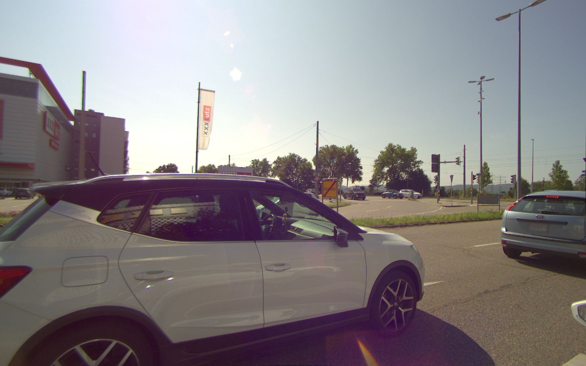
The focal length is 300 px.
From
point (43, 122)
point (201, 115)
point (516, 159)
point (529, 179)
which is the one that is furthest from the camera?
point (43, 122)

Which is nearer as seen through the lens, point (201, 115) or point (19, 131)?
point (201, 115)

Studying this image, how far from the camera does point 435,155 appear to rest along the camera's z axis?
1653 inches

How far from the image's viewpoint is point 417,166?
79.7m

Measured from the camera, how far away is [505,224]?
20.9 feet

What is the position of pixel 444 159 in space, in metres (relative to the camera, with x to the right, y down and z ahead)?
(21.05, -3.41, 42.45)

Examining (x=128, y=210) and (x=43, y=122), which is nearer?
(x=128, y=210)

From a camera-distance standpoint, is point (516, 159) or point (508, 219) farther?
point (516, 159)

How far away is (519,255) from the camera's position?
6597mm

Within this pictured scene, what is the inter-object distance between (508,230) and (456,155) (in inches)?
1689

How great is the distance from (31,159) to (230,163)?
43.0 metres

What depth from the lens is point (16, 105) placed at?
6444 cm

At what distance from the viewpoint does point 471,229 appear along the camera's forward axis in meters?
10.5

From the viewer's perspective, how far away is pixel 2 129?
63279 mm

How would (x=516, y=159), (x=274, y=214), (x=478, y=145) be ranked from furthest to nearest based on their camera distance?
(x=478, y=145) → (x=516, y=159) → (x=274, y=214)

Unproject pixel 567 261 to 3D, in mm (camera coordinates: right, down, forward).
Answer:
(5497, 1489, 6064)

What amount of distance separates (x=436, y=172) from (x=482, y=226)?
33.1 meters

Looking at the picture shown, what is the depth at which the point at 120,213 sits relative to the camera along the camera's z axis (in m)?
1.97

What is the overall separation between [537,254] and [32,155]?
8652cm

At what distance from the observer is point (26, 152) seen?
6512 cm

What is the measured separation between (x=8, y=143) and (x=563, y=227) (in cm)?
8823

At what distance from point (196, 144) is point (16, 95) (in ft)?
216

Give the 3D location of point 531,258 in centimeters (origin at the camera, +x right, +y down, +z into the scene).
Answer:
(500, 148, 636)
